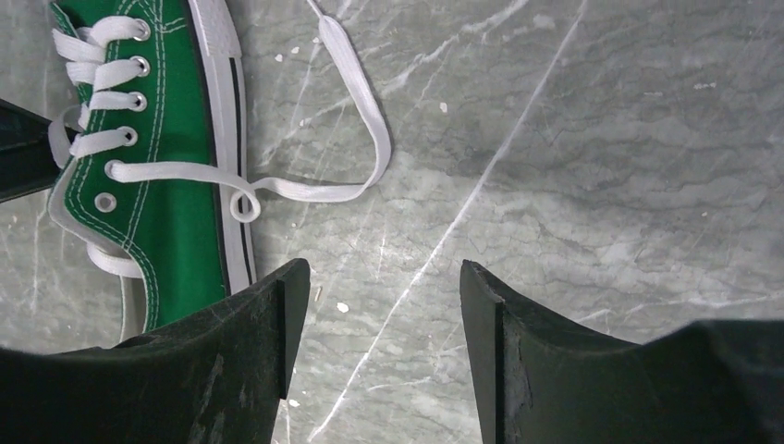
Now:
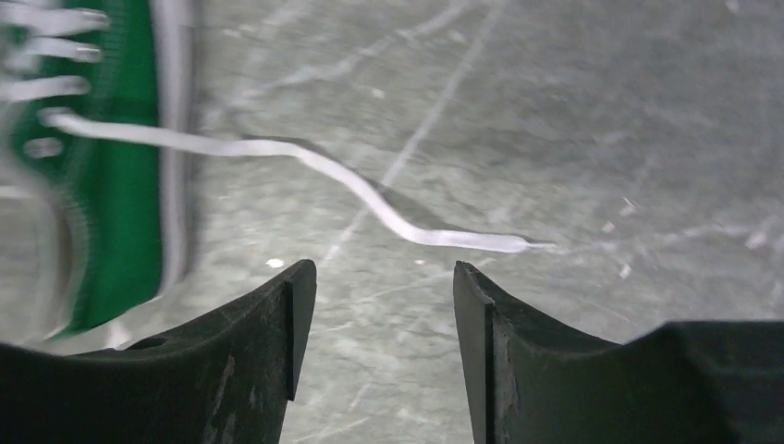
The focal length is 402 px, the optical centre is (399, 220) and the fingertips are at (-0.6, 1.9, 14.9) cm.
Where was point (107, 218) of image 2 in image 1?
[170, 265]
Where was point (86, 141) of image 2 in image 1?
[140, 186]
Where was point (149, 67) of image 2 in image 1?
[195, 105]
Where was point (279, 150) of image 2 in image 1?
[336, 184]
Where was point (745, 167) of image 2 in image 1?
out of view
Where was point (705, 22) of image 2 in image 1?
out of view
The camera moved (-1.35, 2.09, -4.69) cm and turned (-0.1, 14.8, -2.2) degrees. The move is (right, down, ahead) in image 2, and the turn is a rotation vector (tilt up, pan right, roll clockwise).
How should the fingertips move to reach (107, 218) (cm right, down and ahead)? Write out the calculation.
In image 1: (170, 265)
Lens distortion: small
Corrected for the turn = (170, 265) rotated by (0.1, -14.8, 2.2) degrees = (2, 261)
Disparity in x = 2 - 107 = -105 px
Pixels from centre = 2 - 399 = -397 px
Depth = (focal length * move right - pixels from centre * move ahead) / disparity = (402 * (-1.35) - (-397) * (-4.69)) / (-105) = (-542.7 - 1861.93) / (-105) = -2404.63 / (-105) = 22.9 cm
Right of the camera ~ -16.8 cm
Down from the camera ~ -0.1 cm
Offset = (right, down, depth) - fingertips = (-16.8, -0.1, 22.9) - (-0.6, 1.9, 14.9) = (-16.2, -2.0, 8.0) cm
Between the fingers? no
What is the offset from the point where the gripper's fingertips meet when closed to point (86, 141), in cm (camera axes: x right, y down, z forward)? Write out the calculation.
In image 1: (140, 186)
Lens distortion: small
Corrected for the turn = (140, 186) rotated by (0.1, -14.8, 2.2) degrees = (-39, 162)
Disparity in x = -39 - 86 = -125 px
Pixels from centre = -39 - 399 = -438 px
Depth = (focal length * move right - pixels from centre * move ahead) / disparity = (402 * (-1.35) - (-438) * (-4.69)) / (-125) = (-542.7 - 2054.22) / (-125) = -2596.92 / (-125) = 20.8 cm
Right of the camera ~ -16.4 cm
Down from the camera ~ -4.1 cm
Offset = (right, down, depth) - fingertips = (-16.4, -4.1, 20.8) - (-0.6, 1.9, 14.9) = (-15.8, -6.0, 5.9) cm
Between the fingers? no
